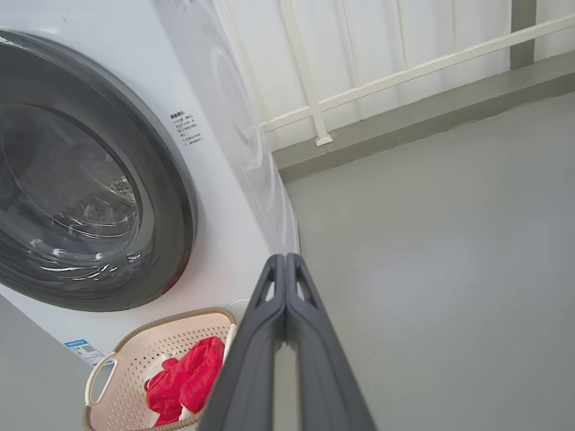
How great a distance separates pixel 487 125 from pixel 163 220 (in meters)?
1.235

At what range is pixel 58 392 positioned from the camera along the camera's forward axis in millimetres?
745

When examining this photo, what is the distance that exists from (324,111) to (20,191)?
48.79 inches

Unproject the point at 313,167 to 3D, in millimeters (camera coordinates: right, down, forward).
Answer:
(111, -207, 1321)

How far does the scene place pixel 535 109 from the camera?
1.138 meters

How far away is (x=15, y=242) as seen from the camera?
523 mm

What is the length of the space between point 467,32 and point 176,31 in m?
1.355

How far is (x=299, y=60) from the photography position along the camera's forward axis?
1218 mm

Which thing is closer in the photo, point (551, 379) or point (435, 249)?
point (551, 379)

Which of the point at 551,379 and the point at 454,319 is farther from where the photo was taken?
the point at 454,319

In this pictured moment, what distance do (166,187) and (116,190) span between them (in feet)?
0.483

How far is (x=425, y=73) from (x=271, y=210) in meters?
1.042

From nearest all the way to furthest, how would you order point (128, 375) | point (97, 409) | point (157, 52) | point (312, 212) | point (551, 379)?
point (157, 52) < point (551, 379) < point (97, 409) < point (128, 375) < point (312, 212)

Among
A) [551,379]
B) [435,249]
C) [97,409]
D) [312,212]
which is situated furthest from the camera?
[312,212]

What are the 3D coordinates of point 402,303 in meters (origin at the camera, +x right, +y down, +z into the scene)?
(0.249, 0.193, 0.637)

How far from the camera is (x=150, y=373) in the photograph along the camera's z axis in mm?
614

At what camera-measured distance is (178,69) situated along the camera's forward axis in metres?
0.391

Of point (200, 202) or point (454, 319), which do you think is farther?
point (454, 319)

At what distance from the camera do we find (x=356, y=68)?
131.7cm

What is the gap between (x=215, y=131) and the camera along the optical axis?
440 mm

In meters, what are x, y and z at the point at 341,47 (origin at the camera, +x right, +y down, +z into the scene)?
(0.225, -0.705, 1.301)

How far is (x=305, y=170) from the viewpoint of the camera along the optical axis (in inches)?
52.18

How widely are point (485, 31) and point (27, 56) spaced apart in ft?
5.232
